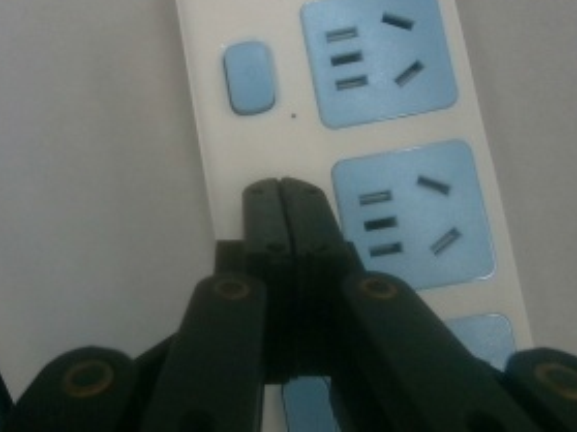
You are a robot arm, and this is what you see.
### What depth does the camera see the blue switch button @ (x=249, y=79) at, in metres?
Approx. 0.11 m.

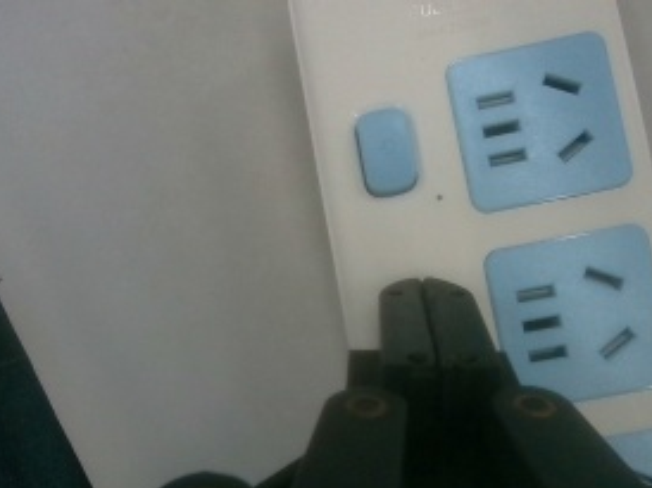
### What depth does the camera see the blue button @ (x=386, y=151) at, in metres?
Approx. 0.11 m.

